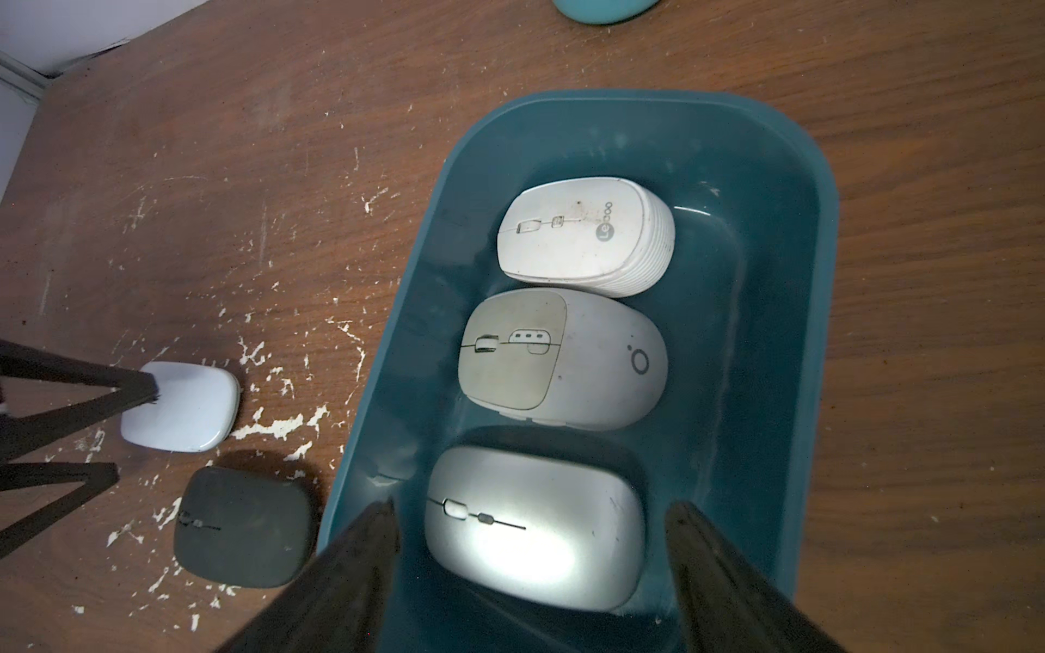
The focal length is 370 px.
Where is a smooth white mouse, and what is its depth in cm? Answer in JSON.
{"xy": [564, 357], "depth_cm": 16.5}
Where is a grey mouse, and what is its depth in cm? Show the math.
Position in the image: (535, 527)
Endpoints: (426, 507), (644, 550)
Size in pixels = √((644 − 426)² + (550 − 507)²) = 222 px
Physical size ≈ 10.6 cm
Distance = focal length × physical size / size in pixels = 370 × 10.6 / 222 = 17.7 cm
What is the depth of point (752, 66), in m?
0.22
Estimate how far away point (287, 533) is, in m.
0.21
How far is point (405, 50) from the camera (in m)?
0.31
